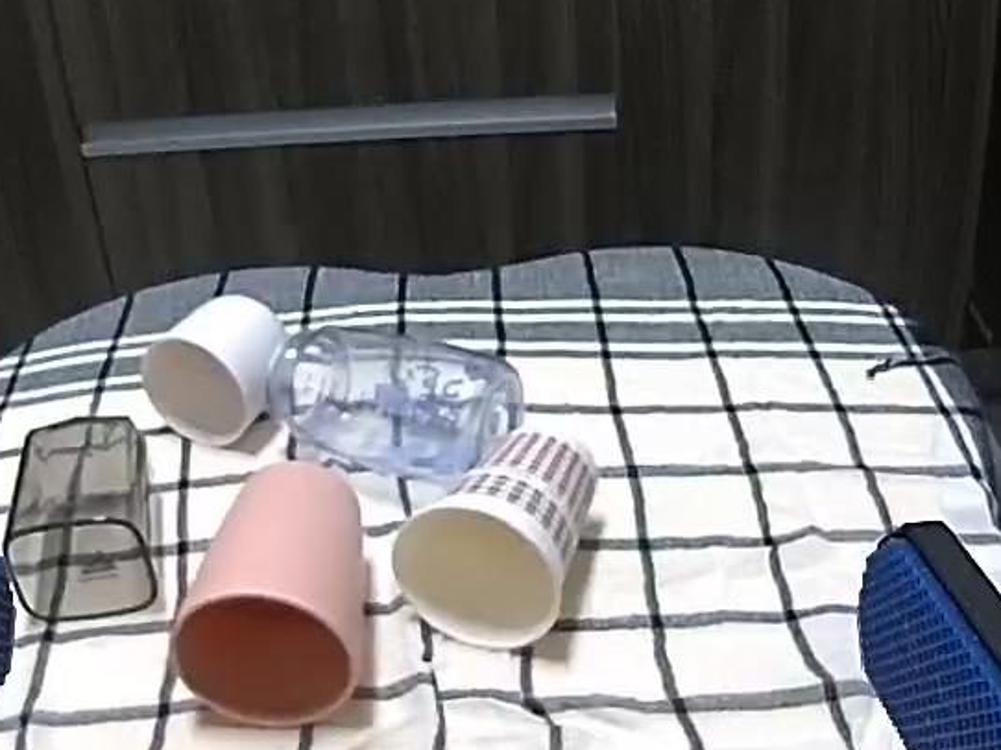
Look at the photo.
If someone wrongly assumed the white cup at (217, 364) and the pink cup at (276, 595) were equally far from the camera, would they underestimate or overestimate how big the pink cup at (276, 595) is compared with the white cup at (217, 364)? Overestimate.
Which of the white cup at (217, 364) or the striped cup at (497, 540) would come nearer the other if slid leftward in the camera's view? The striped cup.
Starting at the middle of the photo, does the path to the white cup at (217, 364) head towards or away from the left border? Towards.
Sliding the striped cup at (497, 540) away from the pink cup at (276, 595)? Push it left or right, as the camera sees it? Right.
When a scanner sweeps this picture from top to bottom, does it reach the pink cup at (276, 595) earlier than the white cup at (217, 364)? No.
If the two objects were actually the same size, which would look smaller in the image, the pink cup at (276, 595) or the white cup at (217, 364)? The white cup.
